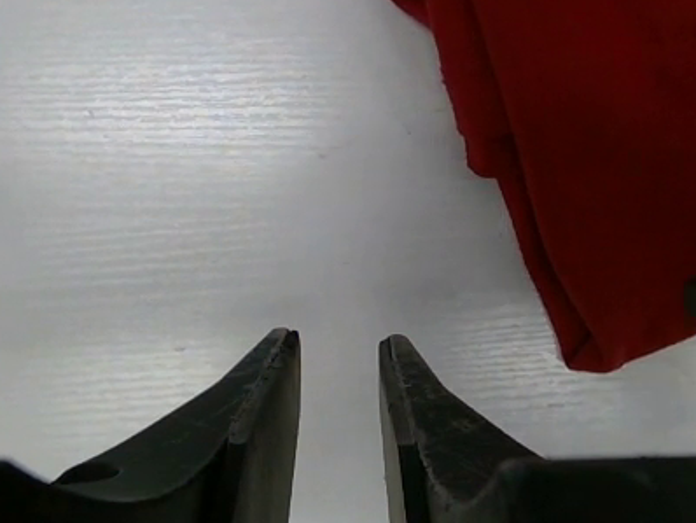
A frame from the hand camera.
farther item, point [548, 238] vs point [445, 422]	point [548, 238]
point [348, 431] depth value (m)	0.230
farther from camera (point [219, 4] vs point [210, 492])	point [219, 4]
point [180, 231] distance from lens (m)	0.219
